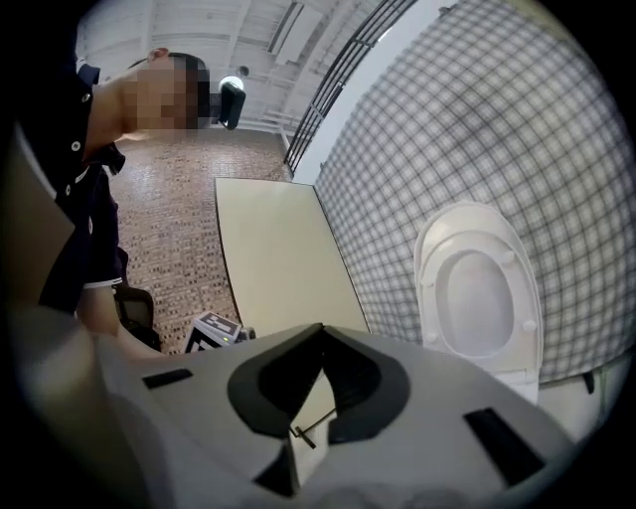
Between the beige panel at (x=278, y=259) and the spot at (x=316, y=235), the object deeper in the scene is the spot at (x=316, y=235).
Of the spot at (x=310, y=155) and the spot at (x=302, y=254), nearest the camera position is the spot at (x=302, y=254).
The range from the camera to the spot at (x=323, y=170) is 46.0 inches.
